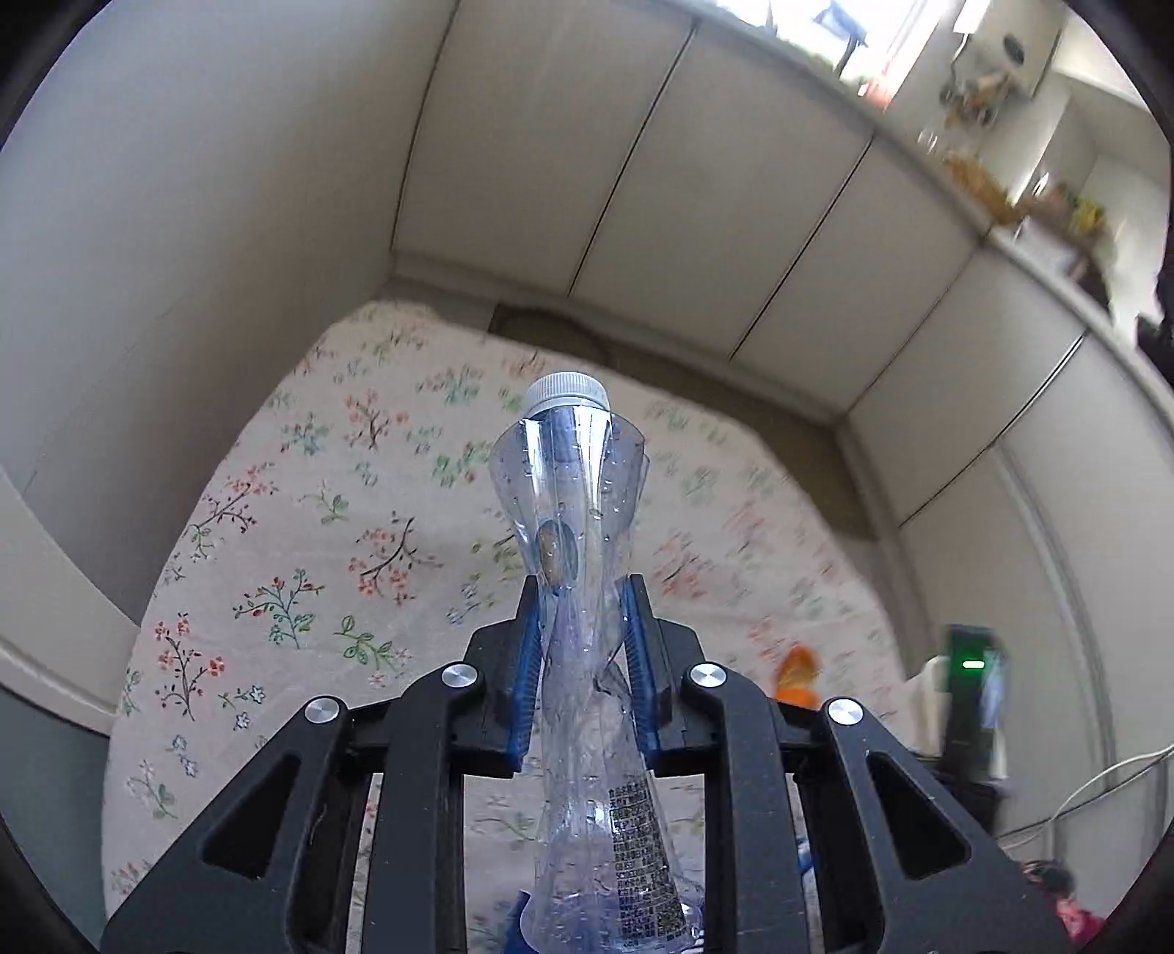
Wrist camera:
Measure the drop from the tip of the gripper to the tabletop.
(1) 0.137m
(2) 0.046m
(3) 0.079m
(1) 0.137m
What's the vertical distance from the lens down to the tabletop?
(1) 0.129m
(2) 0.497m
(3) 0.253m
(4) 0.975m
(3) 0.253m
